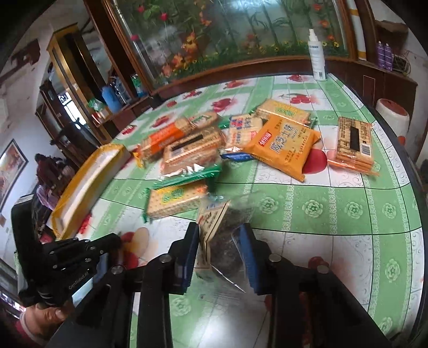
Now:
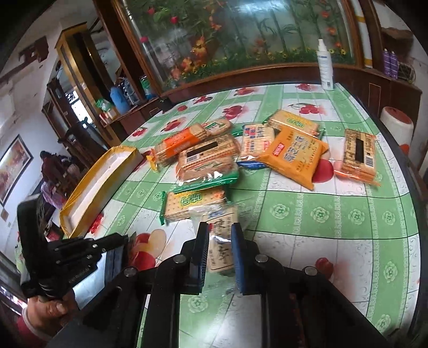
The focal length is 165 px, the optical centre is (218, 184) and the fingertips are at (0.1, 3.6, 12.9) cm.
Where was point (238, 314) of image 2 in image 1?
[224, 318]
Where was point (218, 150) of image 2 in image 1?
[203, 143]
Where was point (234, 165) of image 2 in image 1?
[217, 157]
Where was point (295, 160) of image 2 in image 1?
[284, 149]
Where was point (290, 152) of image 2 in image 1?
[278, 142]
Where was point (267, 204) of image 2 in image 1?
[253, 198]
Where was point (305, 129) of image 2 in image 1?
[295, 118]
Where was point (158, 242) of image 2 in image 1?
[142, 241]
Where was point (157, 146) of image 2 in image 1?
[142, 141]
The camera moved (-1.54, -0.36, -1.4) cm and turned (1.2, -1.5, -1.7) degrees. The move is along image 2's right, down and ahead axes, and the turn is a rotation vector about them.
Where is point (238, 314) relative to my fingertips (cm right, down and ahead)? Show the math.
In image 1: (224, 318)
Lens distortion: too large to triangulate
Depth by eye ≈ 11.7 cm
Right of the camera ≈ 1.9 cm
Down from the camera ≈ 12.1 cm
From the fingertips = (right, down, depth) − fingertips = (1.9, 12.1, 11.7) − (0.1, 3.6, 12.9) = (1.8, 8.5, -1.2) cm
Would the fingertips close on that exact spot? no
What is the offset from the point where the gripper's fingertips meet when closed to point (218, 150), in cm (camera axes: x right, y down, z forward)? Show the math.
In image 1: (203, 143)
Lens distortion: small
Corrected for the turn = (203, 143) rotated by (-1.2, 1.5, 1.7) degrees = (209, 146)
Shift in x = 209 − 218 = -9 px, too small to triangulate
Depth by eye ≈ 27.1 cm
Right of the camera = (x − centre x) × depth ÷ focal length = (218 − 218) × 27.1 ÷ 165 = 0.0 cm
Down from the camera = (y − centre y) × depth ÷ focal length = (150 − 184) × 27.1 ÷ 165 = -5.6 cm
From the fingertips = (right, down, depth) − fingertips = (0.0, -5.6, 27.1) − (0.1, 3.6, 12.9) = (-0.1, -9.2, 14.2) cm
Would the fingertips close on that exact spot? no
